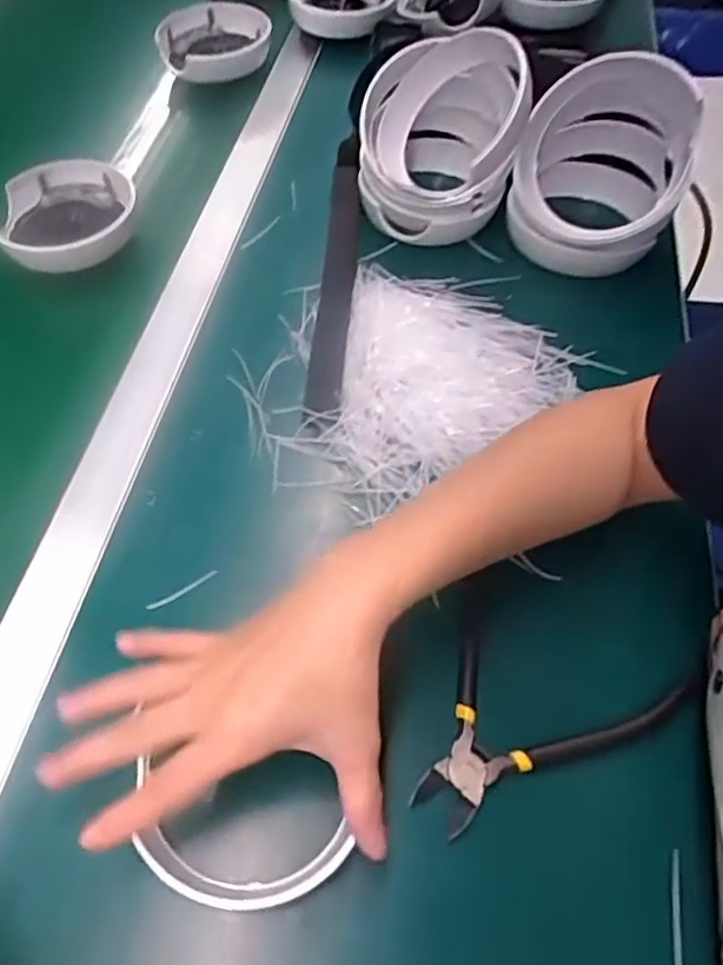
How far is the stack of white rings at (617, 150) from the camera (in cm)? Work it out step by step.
Opposite edges: (607, 53), (607, 277)
Real size ≈ 16.9 cm
Size in pixels = 277 − 53 = 224 px
Focal length ≈ 680 px
Distance = focal length × real size / size in pixels = 680 × 16.9 / 224 = 51.3 cm
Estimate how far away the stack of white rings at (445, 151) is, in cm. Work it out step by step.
Opposite edges: (444, 37), (444, 246)
Real size ≈ 16.5 cm
Size in pixels = 246 − 37 = 209 px
Distance = focal length × real size / size in pixels = 680 × 16.5 / 209 = 53.7 cm
